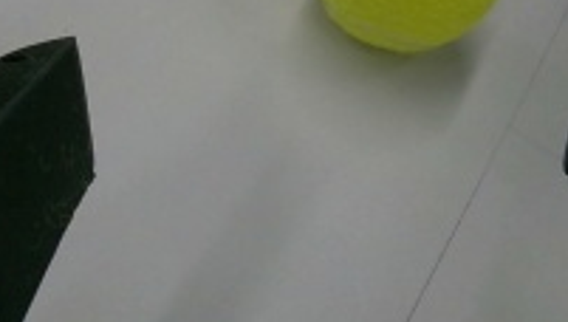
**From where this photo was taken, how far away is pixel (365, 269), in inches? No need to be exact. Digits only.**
7

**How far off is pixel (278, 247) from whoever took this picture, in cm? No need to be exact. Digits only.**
18

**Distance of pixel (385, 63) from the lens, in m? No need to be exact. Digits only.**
0.23

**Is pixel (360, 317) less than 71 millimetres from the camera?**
no

